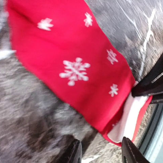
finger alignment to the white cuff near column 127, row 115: Right by 3cm, then up by 1cm.
